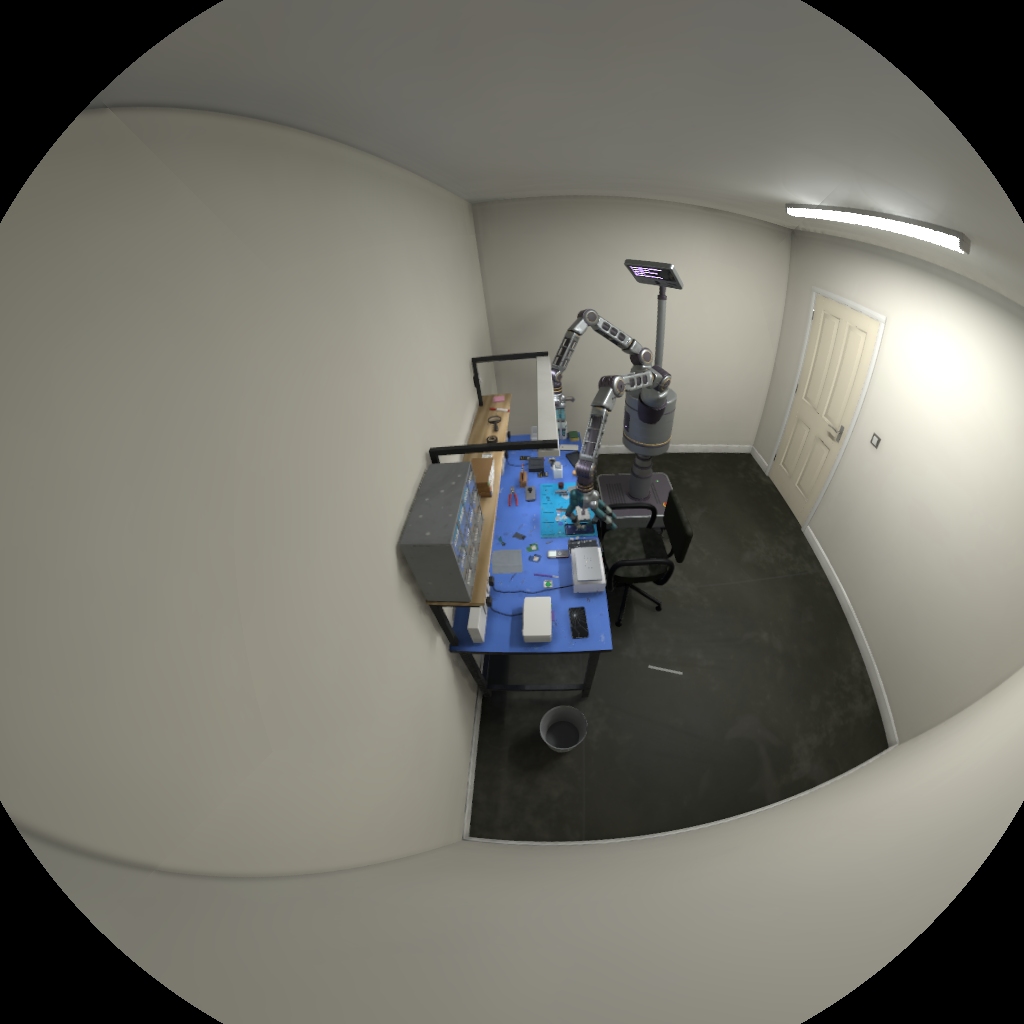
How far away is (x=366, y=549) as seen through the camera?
831mm

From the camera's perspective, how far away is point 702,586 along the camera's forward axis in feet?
7.642

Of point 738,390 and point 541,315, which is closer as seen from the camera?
point 541,315

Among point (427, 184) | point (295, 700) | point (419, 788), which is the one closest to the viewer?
point (295, 700)

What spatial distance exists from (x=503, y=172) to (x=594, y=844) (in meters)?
3.335

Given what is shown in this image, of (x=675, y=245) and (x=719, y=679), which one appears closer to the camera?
(x=719, y=679)

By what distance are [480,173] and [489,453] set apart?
1480 millimetres

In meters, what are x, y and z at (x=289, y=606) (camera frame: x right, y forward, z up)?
(-0.394, 0.528, -0.167)

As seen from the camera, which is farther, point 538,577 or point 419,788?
point 538,577

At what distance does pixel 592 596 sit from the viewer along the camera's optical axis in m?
1.551

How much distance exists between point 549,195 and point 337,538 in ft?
9.441

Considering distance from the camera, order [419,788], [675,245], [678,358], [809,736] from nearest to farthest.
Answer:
[419,788] < [809,736] < [675,245] < [678,358]

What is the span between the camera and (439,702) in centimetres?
125.5

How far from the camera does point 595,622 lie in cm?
145.2

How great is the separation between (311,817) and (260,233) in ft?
3.545

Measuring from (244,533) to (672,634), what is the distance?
92.92 inches

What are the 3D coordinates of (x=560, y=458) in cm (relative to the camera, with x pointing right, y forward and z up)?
(32.7, 235.5, 36.0)

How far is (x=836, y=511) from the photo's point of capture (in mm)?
2044

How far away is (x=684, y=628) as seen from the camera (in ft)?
6.938

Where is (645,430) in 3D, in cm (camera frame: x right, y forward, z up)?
(87.0, 215.9, 53.1)

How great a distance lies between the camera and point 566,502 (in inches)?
79.72

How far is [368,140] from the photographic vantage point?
51.6 centimetres

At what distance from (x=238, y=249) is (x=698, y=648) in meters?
2.692
